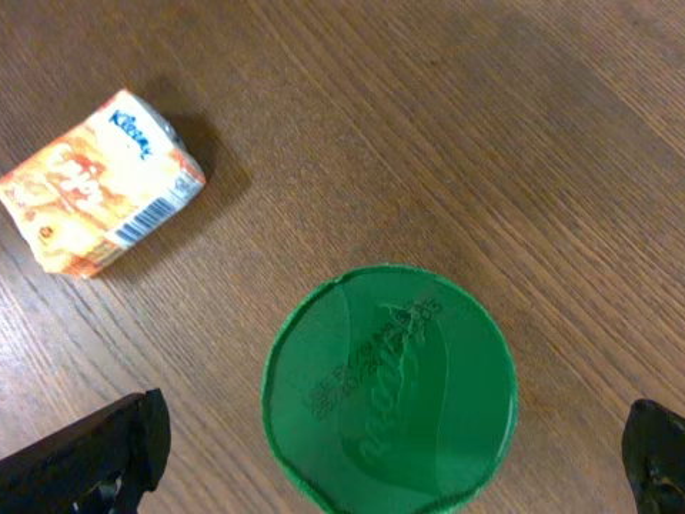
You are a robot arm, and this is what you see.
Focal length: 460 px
[request] Please tell me the depth of pixel <607, 140> as seen from the camera. Tell me briefly.
[reply] Roughly 204 mm from the viewpoint.
[request] Pick the farther one: pixel <163, 453> or pixel <330, 173>. Tell me briefly.
[reply] Pixel <330, 173> sits farther back.
[request] Depth to pixel <179, 451>, please. Tell me briefly.
[reply] Estimated at 204 mm.
[request] Let me know the depth of pixel <320, 113>. Tell me briefly.
[reply] That's 229 mm.
[request] How far away from the viewer does pixel <291, 467> sit? Tell me briefly.
[reply] Roughly 115 mm from the viewpoint.
[request] Is pixel <266, 284> less than 100 mm out from the lens?
[reply] no
[request] Find the distance between pixel <607, 140> and pixel <320, 113>. Tell me briefly.
[reply] The distance is about 137 mm.
[request] what is distance between pixel <179, 451> and pixel <163, 453>
Tell me briefly.
[reply] ~118 mm
